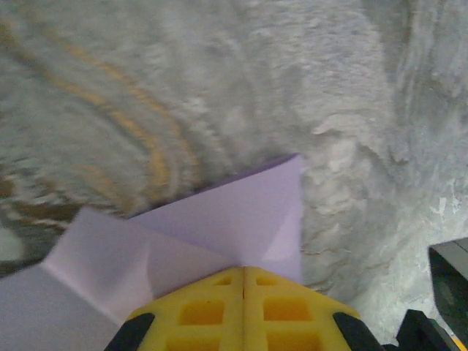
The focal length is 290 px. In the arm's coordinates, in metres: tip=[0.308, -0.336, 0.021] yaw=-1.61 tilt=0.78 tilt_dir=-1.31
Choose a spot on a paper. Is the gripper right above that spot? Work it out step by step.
Paper: pixel (219, 219)
Spot straight below the gripper: (228, 275)
Offset right in the image: about -0.006 m
Offset up in the image: about 0.023 m
Image right, in the arm's axes = (cos(yaw), sin(yaw)) = (cos(-1.61), sin(-1.61)) = (-0.039, -0.999)
Image up, in the arm's axes = (-sin(yaw), cos(yaw)) = (0.999, -0.039)
Move = offset right * image right + offset up * image up = -0.006 * (-0.039, -0.999) + 0.023 * (0.999, -0.039) = (0.023, 0.005) m
Goal = tip + move = (0.308, -0.336) + (0.023, 0.005) = (0.331, -0.331) m
Distance to move = sqrt(0.023^2 + 0.005^2) = 0.024 m
Lined up (within 0.02 m)? 0.024 >= 0.02, so no
